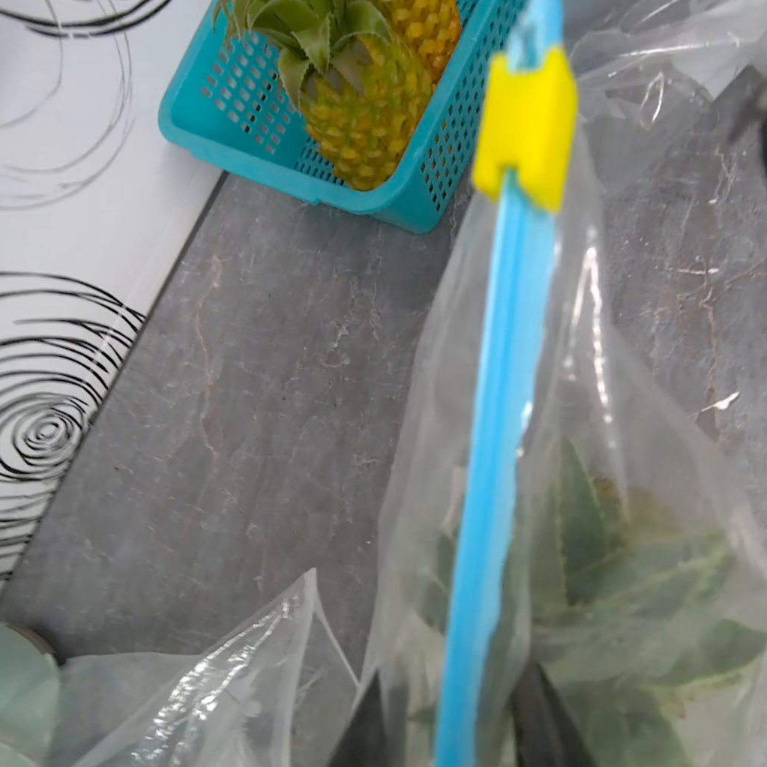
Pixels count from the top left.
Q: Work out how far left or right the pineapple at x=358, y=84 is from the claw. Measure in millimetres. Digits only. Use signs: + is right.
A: -59
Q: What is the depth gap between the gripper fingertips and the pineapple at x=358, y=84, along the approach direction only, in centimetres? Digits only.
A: 29.3
